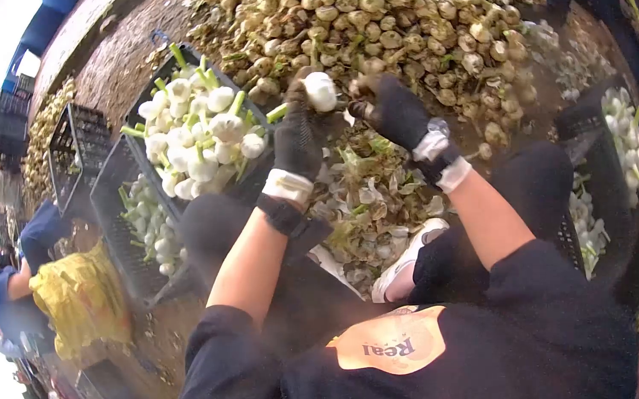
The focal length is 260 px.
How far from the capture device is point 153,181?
55.4 centimetres

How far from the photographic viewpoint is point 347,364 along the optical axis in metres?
0.216

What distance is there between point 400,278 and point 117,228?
1054mm

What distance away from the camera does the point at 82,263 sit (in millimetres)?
682

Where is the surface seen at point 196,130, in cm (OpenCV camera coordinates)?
(-26.2, -14.3, 50.2)

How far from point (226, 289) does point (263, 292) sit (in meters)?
0.049

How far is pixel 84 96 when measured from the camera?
1.028 meters

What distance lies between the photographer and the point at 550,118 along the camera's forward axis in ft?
1.871

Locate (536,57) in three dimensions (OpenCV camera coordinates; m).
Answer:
(0.739, -0.439, 0.546)

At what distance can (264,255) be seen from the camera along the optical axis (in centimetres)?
31.6

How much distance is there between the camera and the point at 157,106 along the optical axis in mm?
557

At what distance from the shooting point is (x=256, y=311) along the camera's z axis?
0.318 meters

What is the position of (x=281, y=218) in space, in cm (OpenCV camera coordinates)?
(-4.6, 2.4, 31.8)

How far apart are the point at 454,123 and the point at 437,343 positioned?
24.37 inches

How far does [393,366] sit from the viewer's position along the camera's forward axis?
0.703 ft
